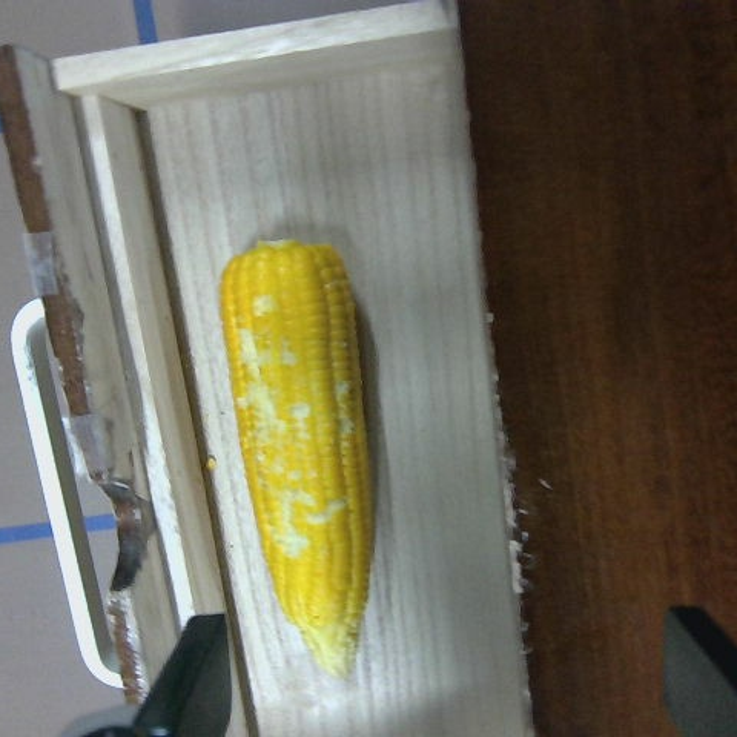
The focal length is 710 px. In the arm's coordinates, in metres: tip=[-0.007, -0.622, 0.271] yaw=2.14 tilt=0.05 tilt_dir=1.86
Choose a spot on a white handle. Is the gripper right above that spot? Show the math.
White handle: pixel (31, 349)
Where the gripper would land: (400, 459)
Offset right in the image ≈ -0.143 m
Offset up in the image ≈ 0.055 m
Image right, in the arm's axes = (cos(yaw), sin(yaw)) = (cos(2.14), sin(2.14)) = (-0.539, 0.842)
Image up, in the arm's axes = (-sin(yaw), cos(yaw)) = (-0.842, -0.539)
Move = offset right * image right + offset up * image up = -0.143 * (-0.539, 0.842) + 0.055 * (-0.842, -0.539) = (0.031, -0.150) m
New position = tip + move = (-0.007, -0.622) + (0.031, -0.150) = (0.024, -0.772) m
Length of the move = sqrt(0.031^2 + (-0.150)^2) = 0.153 m
Lined up (within 0.02 m)? 0.153 >= 0.02, so no
